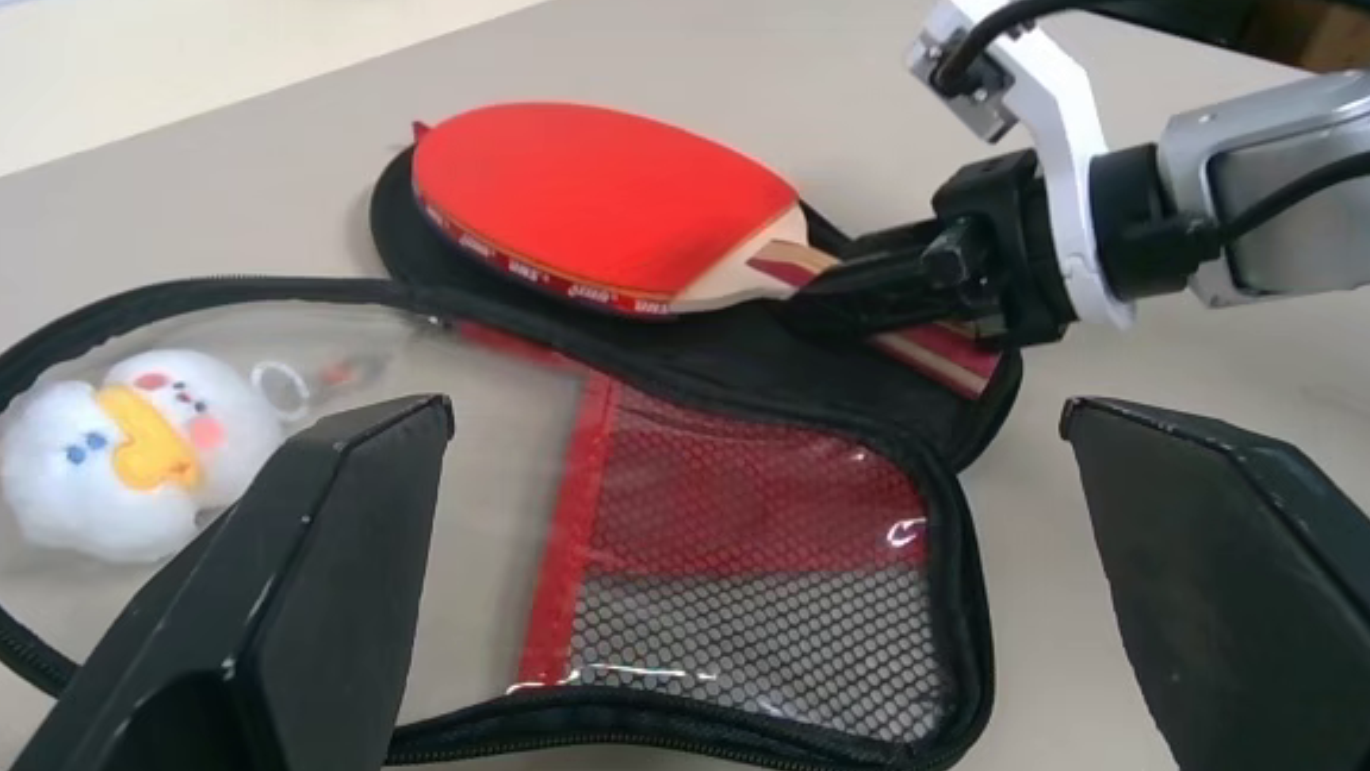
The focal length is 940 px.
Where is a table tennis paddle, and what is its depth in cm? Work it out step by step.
Position in the image: (624, 212)
Endpoints: (417, 150), (817, 273)
Span in the image = √((817 - 417)² + (273 - 150)²) = 418 px
Physical span ≈ 17.3 cm
Distance from the camera = focal length · physical span / span in the image = 940 · 17.3 / 418 = 38.9 cm
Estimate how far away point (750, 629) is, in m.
0.256
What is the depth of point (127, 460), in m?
0.231
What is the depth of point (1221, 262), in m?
0.269
